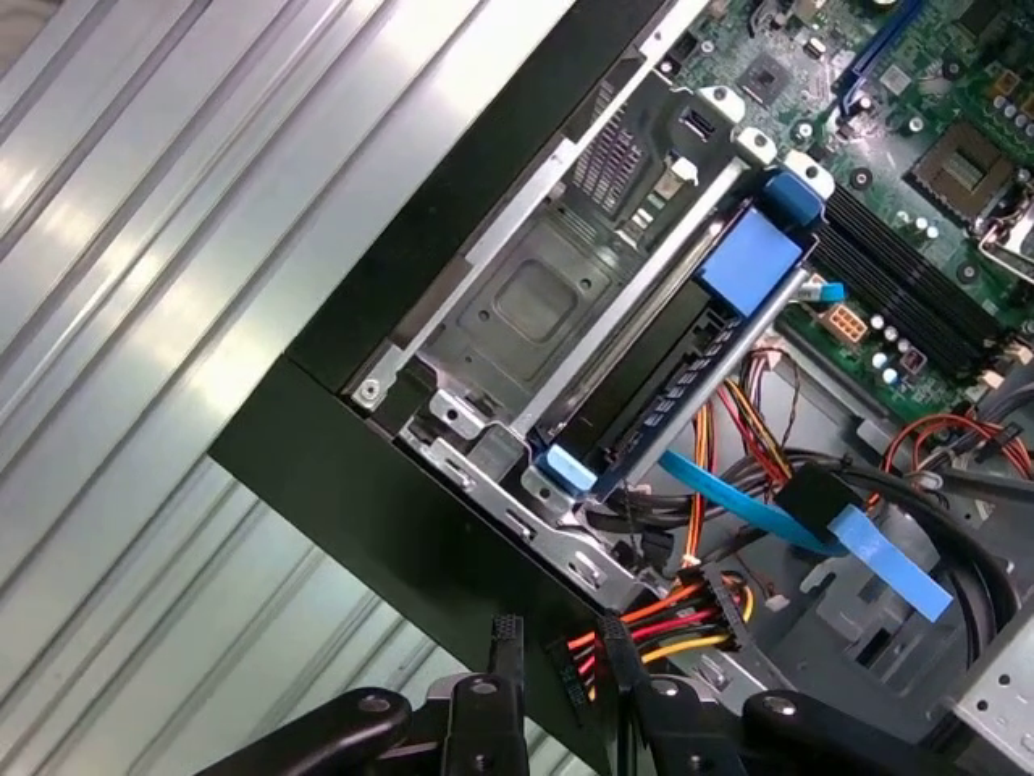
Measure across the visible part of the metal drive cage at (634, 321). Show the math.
Physical span ≈ 13.8 cm
Opposite edges: (482, 508), (776, 148)
Span in pixels = √((776 − 482)² + (508 − 148)²) = 465 px
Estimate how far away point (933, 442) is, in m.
0.337
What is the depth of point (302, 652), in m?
0.353
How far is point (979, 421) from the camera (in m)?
0.331
